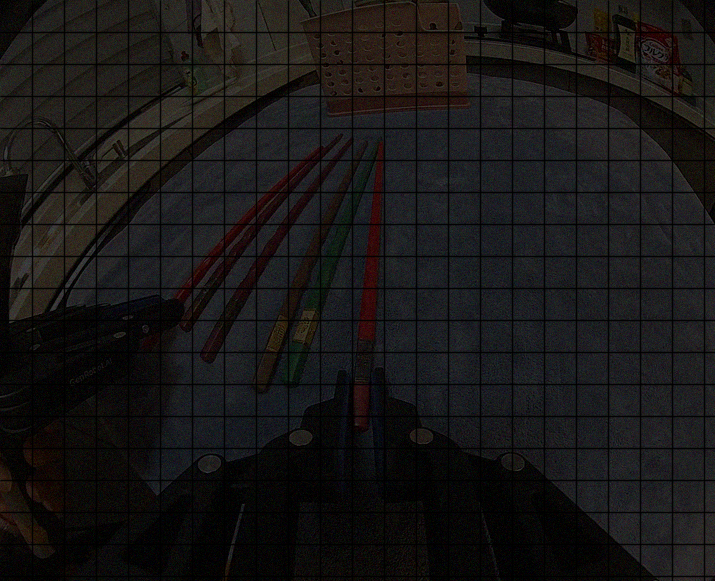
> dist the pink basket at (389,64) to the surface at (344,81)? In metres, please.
0.063 m
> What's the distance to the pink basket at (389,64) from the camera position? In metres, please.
0.272 m
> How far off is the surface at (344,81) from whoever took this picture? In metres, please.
0.304 m
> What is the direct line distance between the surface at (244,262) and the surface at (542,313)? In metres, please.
0.183 m
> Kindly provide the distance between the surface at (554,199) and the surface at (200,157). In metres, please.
0.465 m
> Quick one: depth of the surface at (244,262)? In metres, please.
0.191 m
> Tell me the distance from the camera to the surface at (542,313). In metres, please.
0.123 m
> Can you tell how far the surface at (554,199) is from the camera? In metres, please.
0.169 m
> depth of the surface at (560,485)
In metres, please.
0.075 m
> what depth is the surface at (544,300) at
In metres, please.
0.127 m
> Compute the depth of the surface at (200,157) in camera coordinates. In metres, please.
0.384 m
